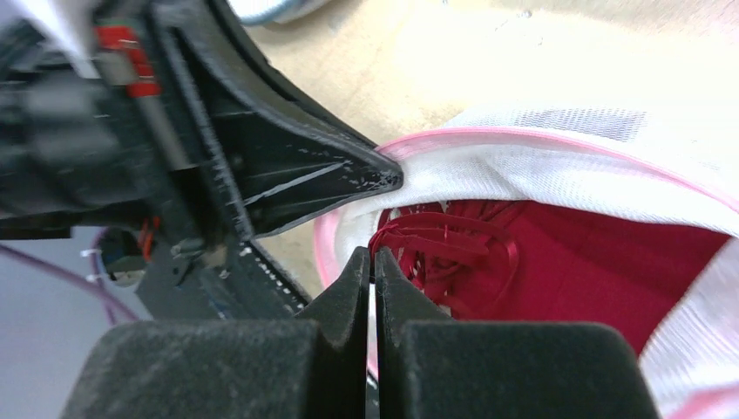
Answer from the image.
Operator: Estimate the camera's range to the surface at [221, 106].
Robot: 13.7 cm
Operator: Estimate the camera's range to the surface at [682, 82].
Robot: 19.4 cm
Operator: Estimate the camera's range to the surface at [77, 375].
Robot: 41.5 cm
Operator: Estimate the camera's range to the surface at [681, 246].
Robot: 14.8 cm
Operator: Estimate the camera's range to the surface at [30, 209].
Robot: 14.3 cm
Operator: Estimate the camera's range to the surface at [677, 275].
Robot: 14.8 cm
